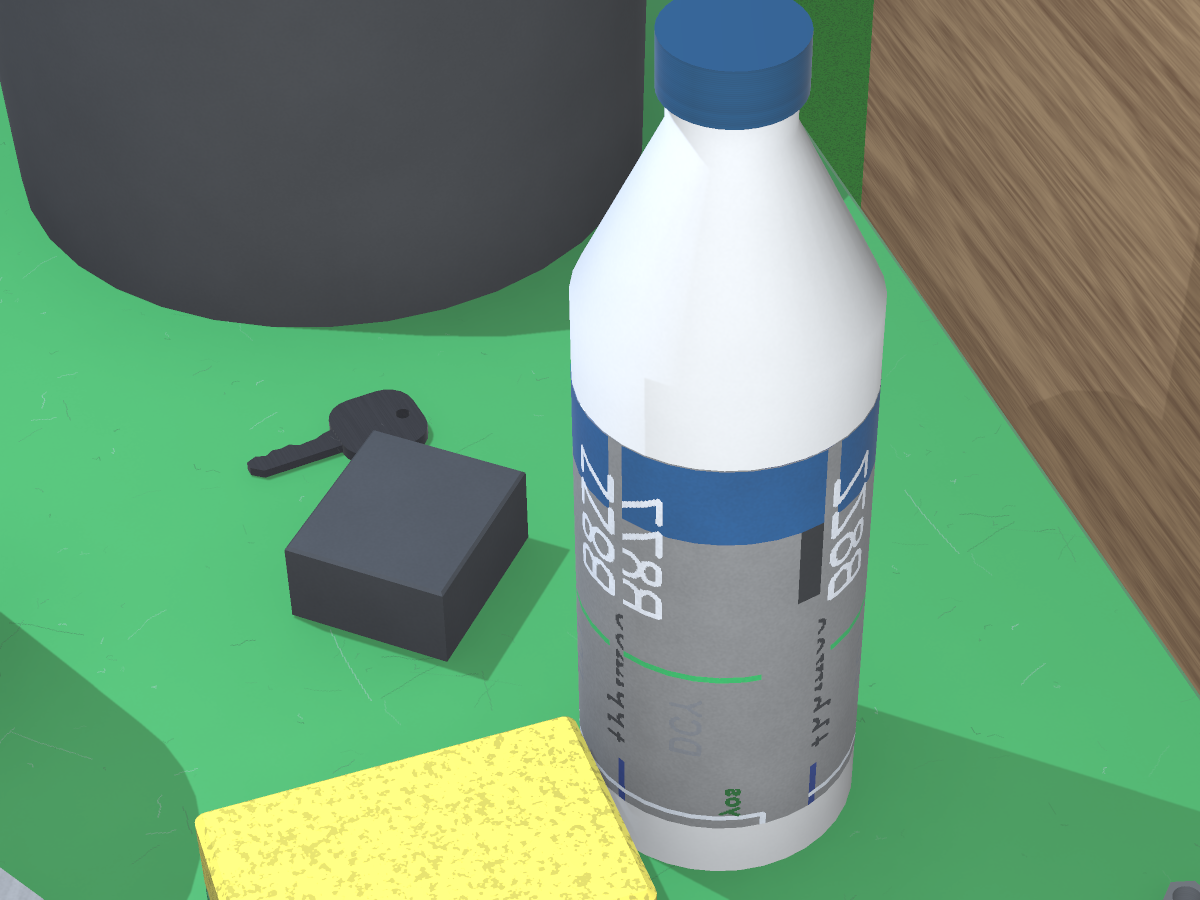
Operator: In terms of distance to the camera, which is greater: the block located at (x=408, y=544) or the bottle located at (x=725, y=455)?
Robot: block
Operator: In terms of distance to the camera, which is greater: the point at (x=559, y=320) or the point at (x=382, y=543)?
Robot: point at (x=559, y=320)
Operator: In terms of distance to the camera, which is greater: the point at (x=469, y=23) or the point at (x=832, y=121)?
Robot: point at (x=832, y=121)
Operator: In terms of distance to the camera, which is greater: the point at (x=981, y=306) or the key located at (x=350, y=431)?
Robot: point at (x=981, y=306)
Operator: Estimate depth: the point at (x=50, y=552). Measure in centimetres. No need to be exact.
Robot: 71
